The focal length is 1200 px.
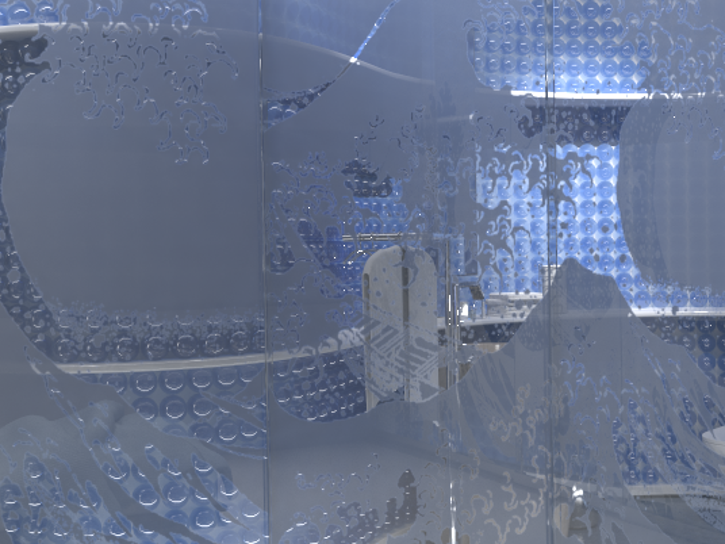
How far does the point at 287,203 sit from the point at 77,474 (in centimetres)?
103

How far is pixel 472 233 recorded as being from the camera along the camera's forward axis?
159 inches

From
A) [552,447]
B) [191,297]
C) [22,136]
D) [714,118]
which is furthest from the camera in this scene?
[714,118]

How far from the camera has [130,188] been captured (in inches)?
139

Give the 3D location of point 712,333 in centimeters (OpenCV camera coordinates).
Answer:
(131, 23, 449)

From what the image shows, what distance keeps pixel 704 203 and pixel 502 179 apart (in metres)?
0.88

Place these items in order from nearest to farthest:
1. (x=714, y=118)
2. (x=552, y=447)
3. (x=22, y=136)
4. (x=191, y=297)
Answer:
(x=22, y=136) < (x=191, y=297) < (x=552, y=447) < (x=714, y=118)

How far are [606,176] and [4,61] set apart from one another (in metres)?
2.09

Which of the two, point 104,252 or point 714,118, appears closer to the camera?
point 104,252

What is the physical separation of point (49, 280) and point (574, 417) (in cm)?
188

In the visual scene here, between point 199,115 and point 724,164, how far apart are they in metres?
2.05

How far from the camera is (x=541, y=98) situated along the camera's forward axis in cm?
416

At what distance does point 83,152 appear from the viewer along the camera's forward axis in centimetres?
348

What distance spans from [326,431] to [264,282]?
520 millimetres

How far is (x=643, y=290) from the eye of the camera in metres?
4.34

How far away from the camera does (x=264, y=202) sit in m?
3.71

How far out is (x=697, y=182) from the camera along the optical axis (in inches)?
175

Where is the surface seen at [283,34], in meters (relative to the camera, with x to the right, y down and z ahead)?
(-0.25, -0.74, 3.73)

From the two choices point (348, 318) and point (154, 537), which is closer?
point (154, 537)

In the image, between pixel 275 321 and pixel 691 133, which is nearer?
pixel 275 321

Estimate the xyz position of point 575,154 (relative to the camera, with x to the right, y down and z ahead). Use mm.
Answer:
(746, -409, 4200)

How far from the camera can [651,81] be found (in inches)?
171

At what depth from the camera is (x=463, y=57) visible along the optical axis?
13.2 feet
